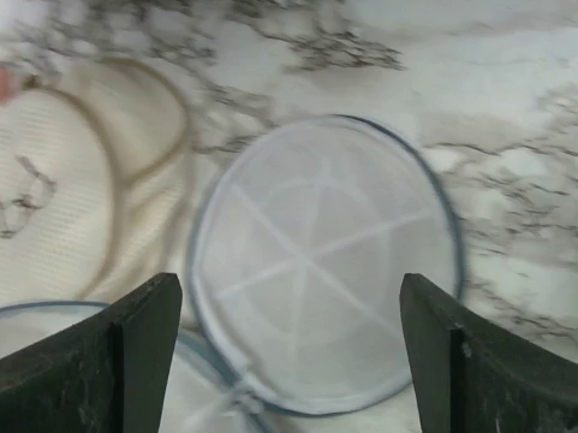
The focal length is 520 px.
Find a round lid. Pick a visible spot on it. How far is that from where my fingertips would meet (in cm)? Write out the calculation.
Where the fingertips would meet: at (287, 283), depth ≈ 14.9 cm
Round lid: at (327, 220), depth ≈ 29.7 cm
Forward = object depth - fingertip depth = 29.7 - 14.9 = 14.8 cm
Right of the fingertips ≈ 1.6 cm
Down from the fingertips ≈ -1.7 cm
Straight-line distance = sqrt(forward^2 + right^2 + down^2) = sqrt(14.8^2 + 1.6^2 + (-1.7)^2) = 15.0 cm
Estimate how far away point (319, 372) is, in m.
0.288
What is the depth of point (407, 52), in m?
0.287
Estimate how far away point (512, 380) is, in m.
0.073
